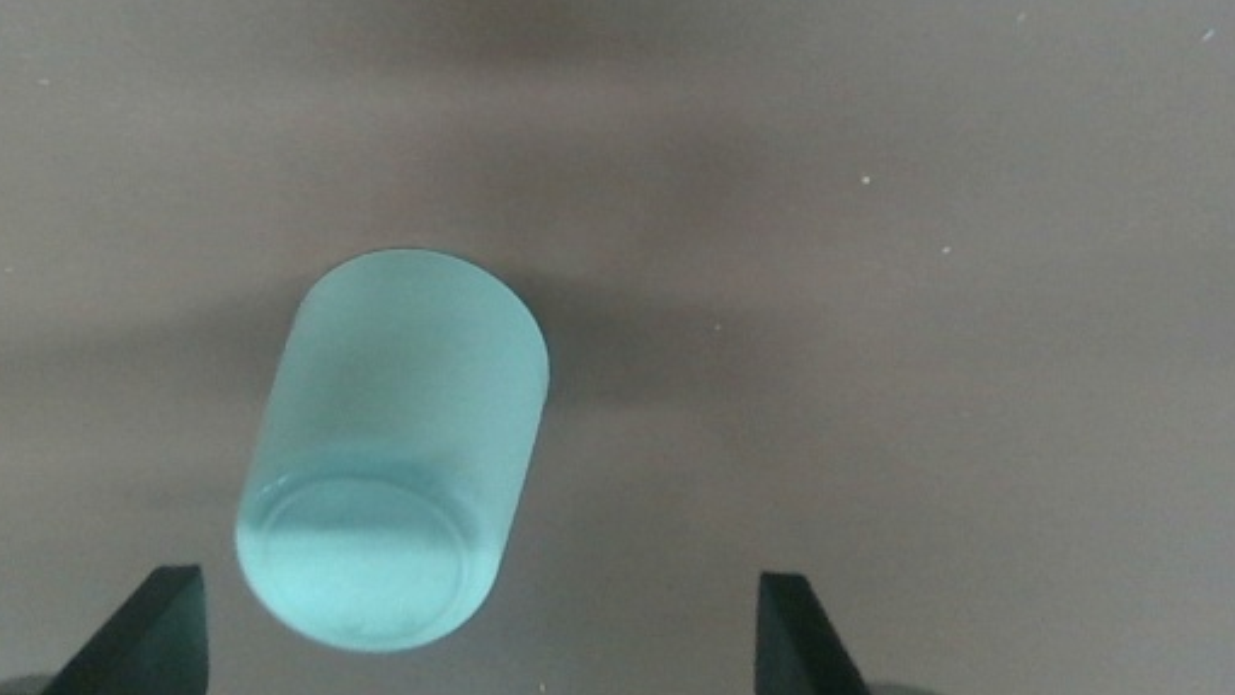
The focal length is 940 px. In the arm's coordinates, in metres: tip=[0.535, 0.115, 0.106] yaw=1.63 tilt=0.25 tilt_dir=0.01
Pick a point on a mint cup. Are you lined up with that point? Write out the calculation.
Mint cup: pixel (395, 434)
Going straight down, the gripper lands at: (507, 418)
Offset right in the image ≈ -0.022 m
Offset up in the image ≈ 0.009 m
Image right, in the arm's axes = (cos(yaw), sin(yaw)) = (cos(1.63), sin(1.63)) = (-0.059, 0.998)
Image up, in the arm's axes = (-sin(yaw), cos(yaw)) = (-0.998, -0.059)
Move = offset right * image right + offset up * image up = -0.022 * (-0.059, 0.998) + 0.009 * (-0.998, -0.059) = (-0.008, -0.022) m
Goal = tip + move = (0.535, 0.115) + (-0.008, -0.022) = (0.527, 0.093) m
Distance to move = sqrt((-0.008)^2 + (-0.022)^2) = 0.023 m
Lined up (within 0.02 m)? 0.023 >= 0.02, so no
